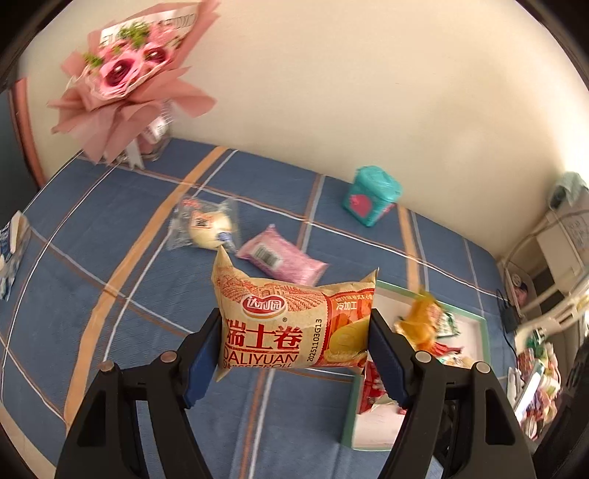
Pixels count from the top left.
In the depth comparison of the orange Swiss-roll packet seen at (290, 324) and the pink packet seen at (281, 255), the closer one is the orange Swiss-roll packet.
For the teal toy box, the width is 8.1 centimeters.
